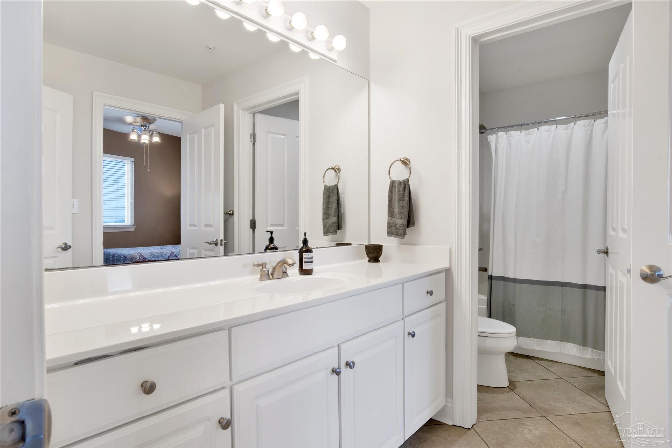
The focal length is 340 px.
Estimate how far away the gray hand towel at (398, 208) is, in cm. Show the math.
Opposite edges: (400, 179), (400, 238)
Actual size ~ 35.6 cm
Size in the image = 238 - 179 = 59 px
Depth = focal length * actual size / size in the image = 340 * 35.6 / 59 = 205.2 cm
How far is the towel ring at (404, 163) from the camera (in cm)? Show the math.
Opposite edges: (388, 169), (411, 169)
Actual size ~ 14.2 cm
Size in the image = 411 - 388 = 23 px
Depth = focal length * actual size / size in the image = 340 * 14.2 / 23 = 209.9 cm
